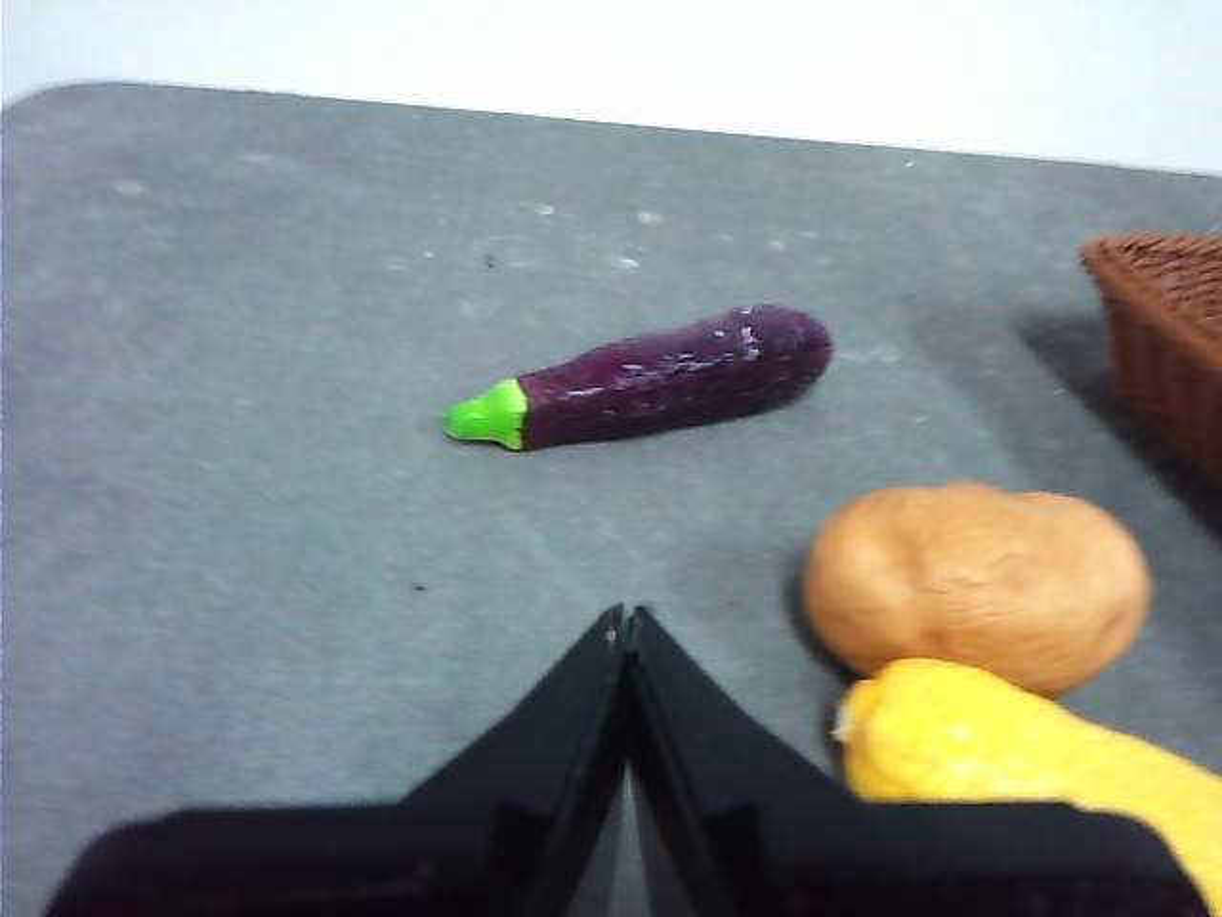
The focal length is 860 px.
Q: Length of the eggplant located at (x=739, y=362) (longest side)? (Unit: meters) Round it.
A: 0.16 meters
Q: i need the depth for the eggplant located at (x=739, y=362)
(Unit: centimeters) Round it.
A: 35 centimeters
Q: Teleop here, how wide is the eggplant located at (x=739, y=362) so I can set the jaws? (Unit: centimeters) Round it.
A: 4 centimeters
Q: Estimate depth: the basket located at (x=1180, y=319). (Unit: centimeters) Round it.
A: 35 centimeters
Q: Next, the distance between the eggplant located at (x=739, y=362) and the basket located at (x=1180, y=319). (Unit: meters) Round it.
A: 0.18 meters
